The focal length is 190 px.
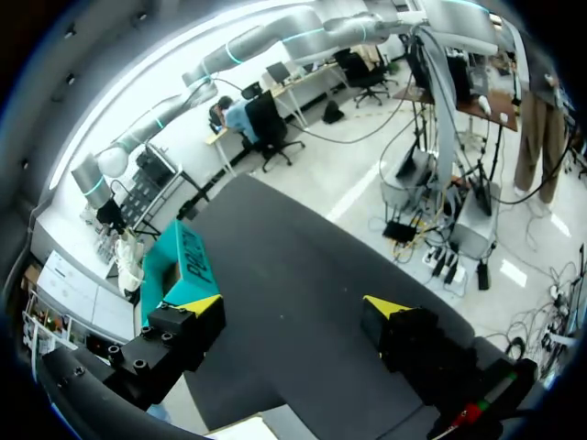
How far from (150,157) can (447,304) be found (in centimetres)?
306.8

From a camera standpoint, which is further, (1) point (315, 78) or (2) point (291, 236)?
(1) point (315, 78)

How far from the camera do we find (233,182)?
1020mm

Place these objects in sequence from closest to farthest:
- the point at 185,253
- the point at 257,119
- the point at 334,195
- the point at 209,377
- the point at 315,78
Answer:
the point at 209,377 → the point at 185,253 → the point at 334,195 → the point at 257,119 → the point at 315,78

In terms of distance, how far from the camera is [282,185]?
2.180m

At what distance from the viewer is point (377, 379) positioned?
0.843ft

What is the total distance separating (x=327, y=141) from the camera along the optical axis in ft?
7.662

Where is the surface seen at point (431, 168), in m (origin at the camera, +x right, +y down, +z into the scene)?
(0.910, -0.376, 1.008)

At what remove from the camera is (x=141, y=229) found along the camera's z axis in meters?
2.671

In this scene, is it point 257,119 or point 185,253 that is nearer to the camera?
point 185,253

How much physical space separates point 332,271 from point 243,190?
2.075 feet

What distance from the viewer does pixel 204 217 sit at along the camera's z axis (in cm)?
94.4

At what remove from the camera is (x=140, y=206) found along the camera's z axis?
2.200 m

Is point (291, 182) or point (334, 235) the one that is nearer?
point (334, 235)

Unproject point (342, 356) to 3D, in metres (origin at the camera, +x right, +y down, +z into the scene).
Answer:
(0.098, 0.266, 0.319)

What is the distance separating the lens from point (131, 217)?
2152 mm

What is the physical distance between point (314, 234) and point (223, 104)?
2.330 metres

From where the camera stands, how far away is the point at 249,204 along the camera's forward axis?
79.8cm

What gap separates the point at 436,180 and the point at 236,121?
7.106ft

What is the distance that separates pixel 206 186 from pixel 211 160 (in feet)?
1.499

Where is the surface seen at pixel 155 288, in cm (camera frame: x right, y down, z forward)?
(-59.8, 27.4, 64.7)

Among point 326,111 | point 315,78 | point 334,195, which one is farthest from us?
point 315,78

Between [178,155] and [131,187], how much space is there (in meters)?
0.918
